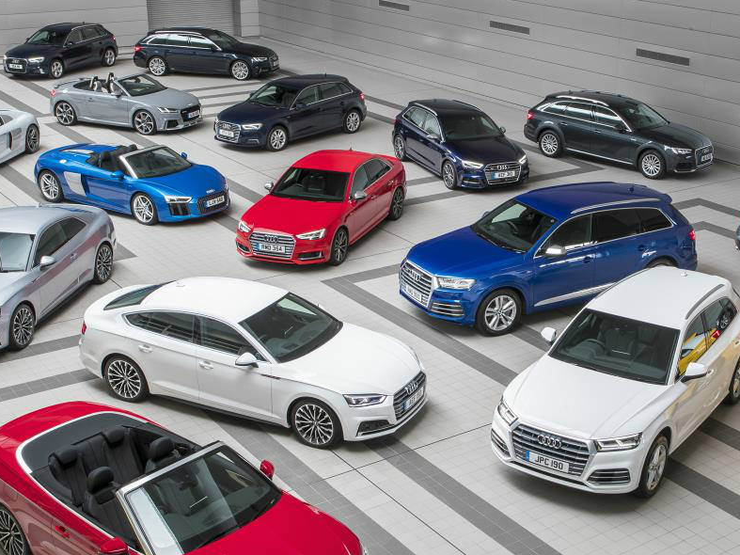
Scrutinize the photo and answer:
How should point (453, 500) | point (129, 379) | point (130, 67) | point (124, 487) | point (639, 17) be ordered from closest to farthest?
point (124, 487)
point (453, 500)
point (129, 379)
point (639, 17)
point (130, 67)

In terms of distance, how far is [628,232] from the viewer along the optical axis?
14.1 metres

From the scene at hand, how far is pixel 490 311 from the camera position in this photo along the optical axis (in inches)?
536

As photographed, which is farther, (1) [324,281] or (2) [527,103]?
(2) [527,103]

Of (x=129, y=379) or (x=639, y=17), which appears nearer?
(x=129, y=379)

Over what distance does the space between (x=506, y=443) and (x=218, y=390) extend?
3.36 metres

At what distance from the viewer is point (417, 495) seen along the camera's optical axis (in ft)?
33.7

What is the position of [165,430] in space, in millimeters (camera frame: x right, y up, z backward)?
(-1859, -1407, -9381)

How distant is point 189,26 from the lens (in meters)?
30.6

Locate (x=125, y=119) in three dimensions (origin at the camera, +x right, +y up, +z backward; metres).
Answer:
(-5.53, 3.57, -23.70)

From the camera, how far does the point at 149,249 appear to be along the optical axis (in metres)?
16.9

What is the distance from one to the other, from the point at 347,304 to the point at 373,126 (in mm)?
10608

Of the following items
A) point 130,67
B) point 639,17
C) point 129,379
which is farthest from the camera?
point 130,67

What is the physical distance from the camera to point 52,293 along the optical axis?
14197mm

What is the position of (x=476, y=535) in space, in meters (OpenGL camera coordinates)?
(1.03, -2.50, -9.60)

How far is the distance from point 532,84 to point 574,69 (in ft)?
5.09

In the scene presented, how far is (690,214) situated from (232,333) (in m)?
10.4

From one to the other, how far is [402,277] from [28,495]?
6663 millimetres

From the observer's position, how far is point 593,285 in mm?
14015

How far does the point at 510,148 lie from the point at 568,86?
5605 mm

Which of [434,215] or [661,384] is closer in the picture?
[661,384]

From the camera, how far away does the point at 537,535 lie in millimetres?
9571

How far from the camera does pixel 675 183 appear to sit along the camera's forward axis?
20.0 m
